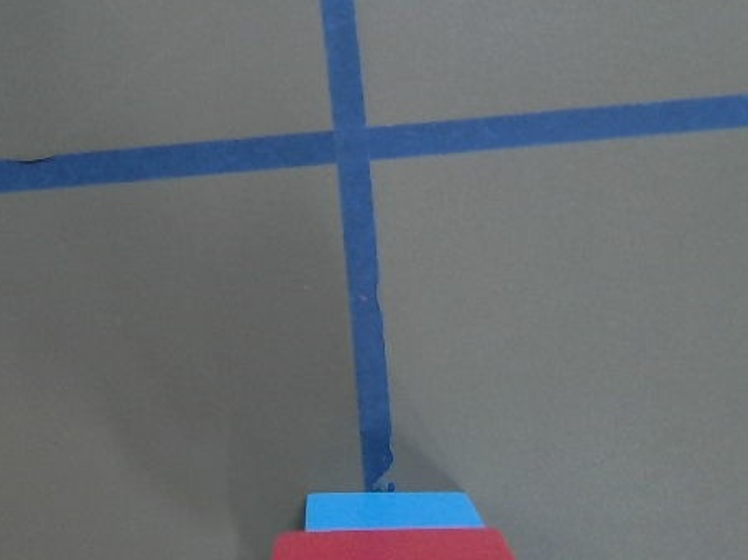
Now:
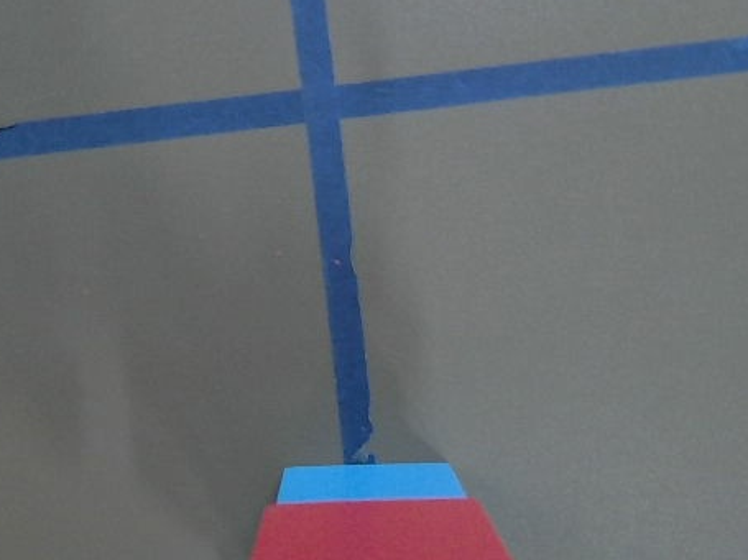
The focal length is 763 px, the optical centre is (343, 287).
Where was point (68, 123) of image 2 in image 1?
[105, 157]
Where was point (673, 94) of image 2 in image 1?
[689, 145]
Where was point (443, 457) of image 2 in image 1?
[460, 486]
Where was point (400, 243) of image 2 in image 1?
[424, 281]
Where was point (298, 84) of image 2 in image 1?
[330, 125]
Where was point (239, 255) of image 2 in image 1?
[269, 289]
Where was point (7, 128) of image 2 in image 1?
[45, 160]
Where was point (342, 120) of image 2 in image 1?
[372, 161]
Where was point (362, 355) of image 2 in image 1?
[385, 388]
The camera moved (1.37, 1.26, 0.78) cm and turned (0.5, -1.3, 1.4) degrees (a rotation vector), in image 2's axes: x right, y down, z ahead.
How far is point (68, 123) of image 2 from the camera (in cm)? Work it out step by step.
Same point in image 1: (105, 157)
Lens distortion: small
With the camera's turn undone = (105, 157) rotated by (-0.5, 1.3, -1.4) degrees = (121, 170)
Disparity in x = 121 - 68 = 53 px
Pixels from centre = 121 - 343 = -222 px
Depth = (focal length · move right - pixels from centre · move ahead) / disparity = (763 · 1.37 - (-222) · 0.78) / 53 = (1045.31 - (-173.16)) / 53 = 1218.47 / 53 = 23.0 cm
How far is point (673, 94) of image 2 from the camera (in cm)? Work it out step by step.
Same point in image 1: (689, 145)
Lens distortion: small
With the camera's turn undone = (689, 145) rotated by (-0.5, 1.3, -1.4) degrees = (706, 142)
Disparity in y = 142 - 94 = 48 px
Pixels from centre = 142 - 287 = -145 px
Depth = (focal length · move down - pixels from centre · move ahead) / disparity = (763 · 1.26 - (-145) · 0.78) / 48 = (961.38 - (-113.1)) / 48 = 1074.48 / 48 = 22.4 cm
